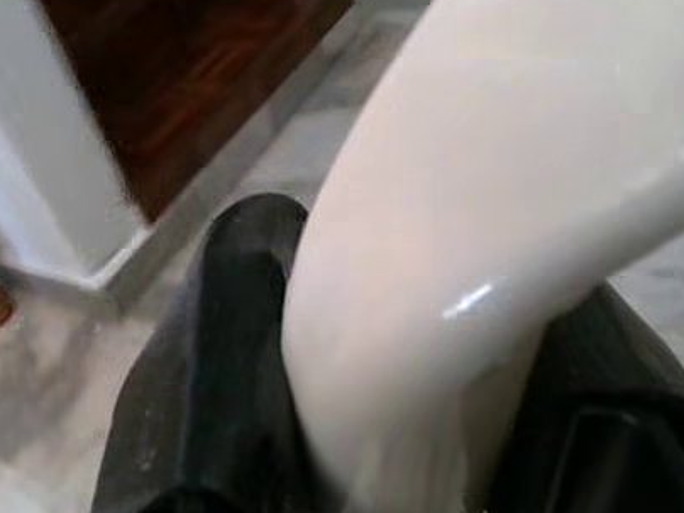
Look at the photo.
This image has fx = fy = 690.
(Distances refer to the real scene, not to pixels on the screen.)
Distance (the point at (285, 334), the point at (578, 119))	0.036 meters
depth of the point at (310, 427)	0.068 meters
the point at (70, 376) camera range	1.087 meters
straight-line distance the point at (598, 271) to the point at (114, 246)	1.136 meters
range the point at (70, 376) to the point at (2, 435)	0.130 meters
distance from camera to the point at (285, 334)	0.070 meters
